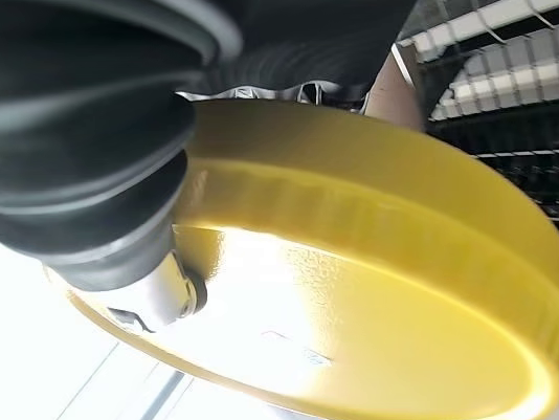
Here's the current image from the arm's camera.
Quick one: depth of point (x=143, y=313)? Roughly 9.4 cm
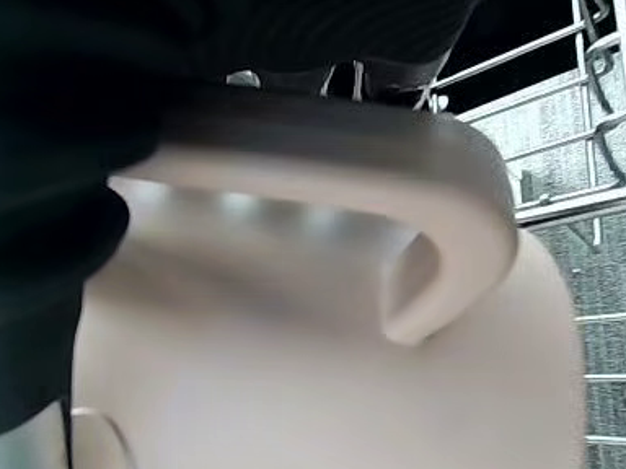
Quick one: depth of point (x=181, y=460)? Roughly 9.1 cm
